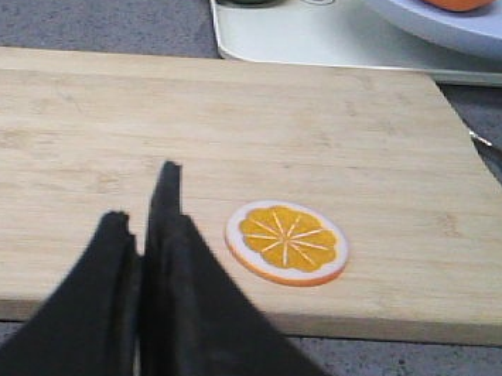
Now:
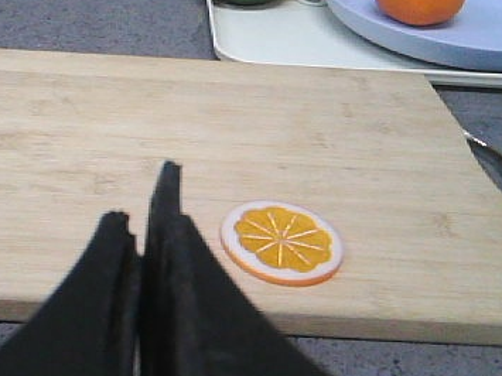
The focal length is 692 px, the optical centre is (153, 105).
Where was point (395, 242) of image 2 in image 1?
[400, 242]
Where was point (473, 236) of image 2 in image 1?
[478, 236]
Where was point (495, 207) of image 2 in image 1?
[501, 206]
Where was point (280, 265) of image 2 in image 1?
[285, 264]
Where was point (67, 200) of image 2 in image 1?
[70, 199]
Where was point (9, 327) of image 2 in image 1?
[12, 326]
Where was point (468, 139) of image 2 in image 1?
[474, 138]
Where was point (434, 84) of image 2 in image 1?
[439, 83]
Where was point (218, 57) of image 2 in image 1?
[221, 55]
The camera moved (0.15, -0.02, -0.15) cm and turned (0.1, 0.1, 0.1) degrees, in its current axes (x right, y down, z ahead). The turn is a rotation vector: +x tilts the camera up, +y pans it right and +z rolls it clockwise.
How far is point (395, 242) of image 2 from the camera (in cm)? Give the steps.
Same point in image 1: (400, 242)
Lens distortion: small
With the camera's turn undone = (400, 242) rotated by (-0.1, -0.1, -0.1) degrees = (399, 243)
Disparity in x = 399 - 395 = 4 px, too small to triangulate
Depth: about 34.4 cm
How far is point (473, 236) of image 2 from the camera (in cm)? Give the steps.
Same point in image 1: (478, 236)
Lens distortion: small
With the camera's turn undone = (478, 236) rotated by (-0.1, -0.1, -0.1) degrees = (477, 237)
Disparity in x = 477 - 473 = 4 px, too small to triangulate
Depth: about 35.1 cm
